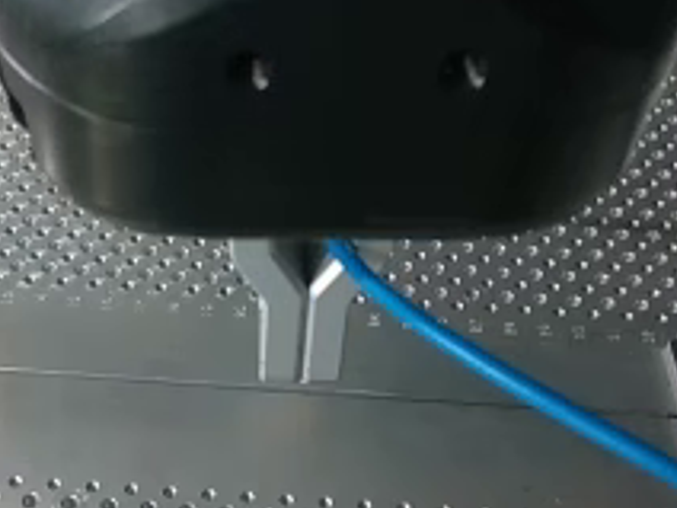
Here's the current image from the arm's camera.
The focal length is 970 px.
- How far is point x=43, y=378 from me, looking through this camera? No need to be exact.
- 524 millimeters
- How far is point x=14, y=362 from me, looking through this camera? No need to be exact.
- 529 millimeters
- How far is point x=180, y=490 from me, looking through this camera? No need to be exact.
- 486 millimeters
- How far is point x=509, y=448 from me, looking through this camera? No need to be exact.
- 527 millimeters
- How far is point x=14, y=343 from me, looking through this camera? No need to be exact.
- 538 millimeters
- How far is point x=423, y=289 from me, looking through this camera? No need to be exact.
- 601 millimeters
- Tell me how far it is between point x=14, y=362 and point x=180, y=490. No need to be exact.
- 126 millimeters
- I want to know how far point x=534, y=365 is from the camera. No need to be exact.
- 569 millimeters
